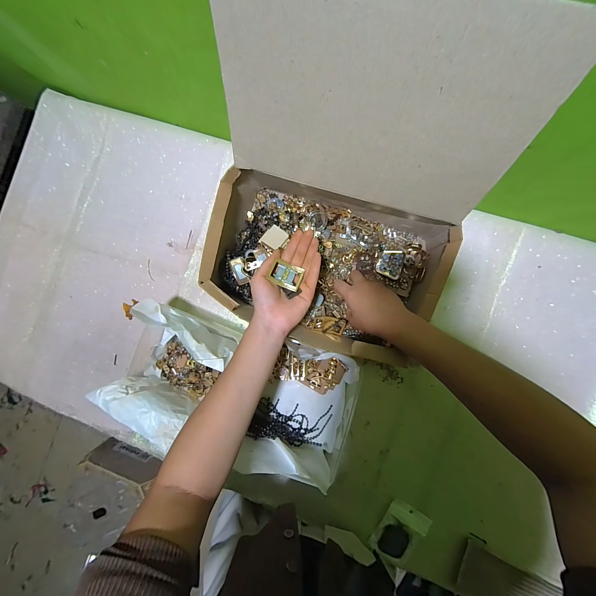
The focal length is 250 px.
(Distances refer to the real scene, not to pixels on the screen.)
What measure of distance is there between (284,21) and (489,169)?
0.241m

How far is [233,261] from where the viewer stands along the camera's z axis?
408mm

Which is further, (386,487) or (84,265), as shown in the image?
(84,265)

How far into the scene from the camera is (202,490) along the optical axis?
258 millimetres

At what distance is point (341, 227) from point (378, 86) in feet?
0.678

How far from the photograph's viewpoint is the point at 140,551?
19.5 centimetres

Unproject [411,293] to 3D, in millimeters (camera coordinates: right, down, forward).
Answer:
(190, -8, 425)

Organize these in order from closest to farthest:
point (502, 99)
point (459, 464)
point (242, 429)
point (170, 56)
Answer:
point (502, 99) < point (242, 429) < point (170, 56) < point (459, 464)

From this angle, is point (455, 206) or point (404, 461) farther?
point (404, 461)

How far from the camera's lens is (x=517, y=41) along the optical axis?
0.188m

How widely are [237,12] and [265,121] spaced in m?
0.089

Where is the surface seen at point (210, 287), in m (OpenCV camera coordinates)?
(-0.128, -0.015, 0.373)

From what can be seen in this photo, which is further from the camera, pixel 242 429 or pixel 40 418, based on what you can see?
pixel 40 418

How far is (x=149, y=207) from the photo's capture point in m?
0.502

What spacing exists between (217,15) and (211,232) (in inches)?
8.70

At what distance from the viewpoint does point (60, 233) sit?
1.681ft

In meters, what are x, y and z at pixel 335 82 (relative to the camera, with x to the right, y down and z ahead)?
(0.037, -0.210, 0.248)

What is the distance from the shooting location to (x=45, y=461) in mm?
1252

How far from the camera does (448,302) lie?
16.89 inches

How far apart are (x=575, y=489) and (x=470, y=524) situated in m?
0.324

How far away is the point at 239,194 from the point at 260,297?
0.199m

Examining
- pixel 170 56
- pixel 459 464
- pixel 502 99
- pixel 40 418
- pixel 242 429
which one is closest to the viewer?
pixel 502 99

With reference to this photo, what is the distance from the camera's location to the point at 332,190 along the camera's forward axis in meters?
0.351
